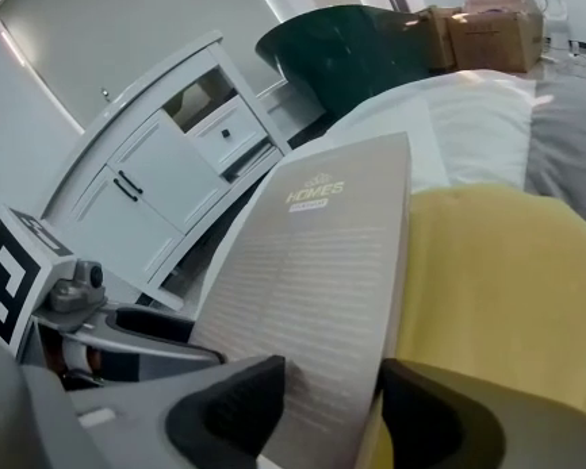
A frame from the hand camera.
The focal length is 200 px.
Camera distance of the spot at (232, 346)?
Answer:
12.0 centimeters.
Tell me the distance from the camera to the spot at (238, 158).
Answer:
87.3 centimeters.
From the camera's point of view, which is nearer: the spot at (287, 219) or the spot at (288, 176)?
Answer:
The spot at (287, 219).
